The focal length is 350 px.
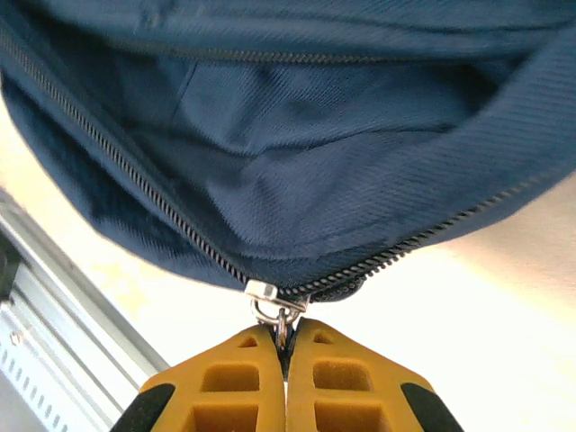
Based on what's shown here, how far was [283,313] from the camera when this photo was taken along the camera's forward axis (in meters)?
0.090

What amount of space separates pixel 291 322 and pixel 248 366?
2.0 centimetres

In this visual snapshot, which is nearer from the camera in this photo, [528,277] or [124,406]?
[528,277]

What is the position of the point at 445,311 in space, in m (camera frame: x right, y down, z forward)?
(0.066, 0.041, 0.149)

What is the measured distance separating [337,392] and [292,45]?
11.9 centimetres

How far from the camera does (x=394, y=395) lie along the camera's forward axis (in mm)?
59

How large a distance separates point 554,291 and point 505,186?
0.220ft

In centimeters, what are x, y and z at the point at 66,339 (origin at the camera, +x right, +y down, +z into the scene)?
(-17.3, 9.7, 27.0)

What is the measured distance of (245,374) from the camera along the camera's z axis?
72 millimetres

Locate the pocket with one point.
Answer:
(297, 153)

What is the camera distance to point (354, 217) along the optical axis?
0.100m

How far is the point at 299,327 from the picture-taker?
0.087 meters

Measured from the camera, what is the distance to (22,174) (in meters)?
0.260

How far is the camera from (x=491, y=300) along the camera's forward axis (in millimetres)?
141

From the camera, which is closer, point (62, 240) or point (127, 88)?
point (127, 88)

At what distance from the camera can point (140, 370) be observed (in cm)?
23.6

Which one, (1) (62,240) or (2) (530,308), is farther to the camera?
(1) (62,240)

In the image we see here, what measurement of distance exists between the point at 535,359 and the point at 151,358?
213 mm
